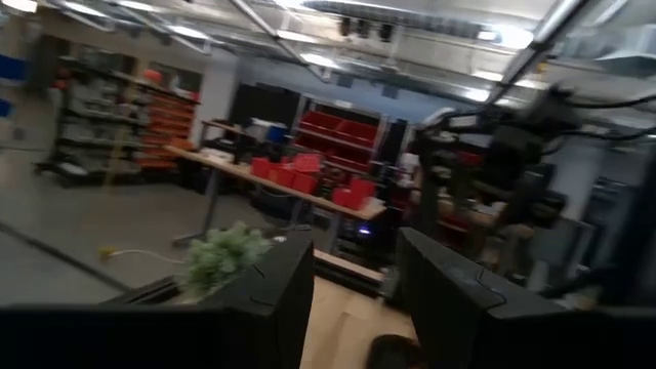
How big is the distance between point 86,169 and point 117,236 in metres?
1.626

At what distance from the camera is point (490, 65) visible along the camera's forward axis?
12.172 feet

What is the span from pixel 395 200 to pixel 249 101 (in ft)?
8.573

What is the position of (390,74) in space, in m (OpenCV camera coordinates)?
(0.797, -1.512, 4.418)

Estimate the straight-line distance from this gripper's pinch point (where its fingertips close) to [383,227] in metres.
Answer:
3.299

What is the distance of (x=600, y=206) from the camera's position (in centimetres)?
387.2

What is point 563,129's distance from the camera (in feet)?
1.458

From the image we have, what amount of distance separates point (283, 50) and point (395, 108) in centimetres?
180.8

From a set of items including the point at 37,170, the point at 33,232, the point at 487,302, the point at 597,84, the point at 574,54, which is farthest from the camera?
the point at 37,170

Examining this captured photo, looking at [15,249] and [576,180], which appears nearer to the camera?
[15,249]

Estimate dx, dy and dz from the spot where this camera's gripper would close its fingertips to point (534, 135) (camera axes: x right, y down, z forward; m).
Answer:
(0.276, -0.092, 0.352)

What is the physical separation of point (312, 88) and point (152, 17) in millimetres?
2493

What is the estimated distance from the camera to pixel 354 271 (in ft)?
2.866

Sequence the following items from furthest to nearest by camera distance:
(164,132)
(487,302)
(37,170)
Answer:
(164,132), (37,170), (487,302)

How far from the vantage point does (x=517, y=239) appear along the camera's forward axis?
2.152 meters

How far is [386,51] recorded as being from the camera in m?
4.069

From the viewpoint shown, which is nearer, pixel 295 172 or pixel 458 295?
pixel 458 295

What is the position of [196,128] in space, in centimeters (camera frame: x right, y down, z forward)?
(-199.9, -88.3, 494.2)

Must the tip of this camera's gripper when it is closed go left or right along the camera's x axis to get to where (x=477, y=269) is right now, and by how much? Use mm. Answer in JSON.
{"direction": "right", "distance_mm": 23}

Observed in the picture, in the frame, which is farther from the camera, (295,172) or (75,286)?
(295,172)

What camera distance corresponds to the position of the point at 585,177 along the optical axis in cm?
392.8

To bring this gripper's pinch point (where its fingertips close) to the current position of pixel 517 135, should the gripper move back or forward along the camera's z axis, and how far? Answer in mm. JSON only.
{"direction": "forward", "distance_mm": 352}

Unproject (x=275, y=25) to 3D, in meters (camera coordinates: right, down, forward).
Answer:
(-0.694, -2.052, 4.168)

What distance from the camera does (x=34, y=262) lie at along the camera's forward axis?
2.038 metres

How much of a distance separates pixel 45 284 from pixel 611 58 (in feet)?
14.096

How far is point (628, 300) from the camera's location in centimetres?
62.1

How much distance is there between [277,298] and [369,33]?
443.7 centimetres
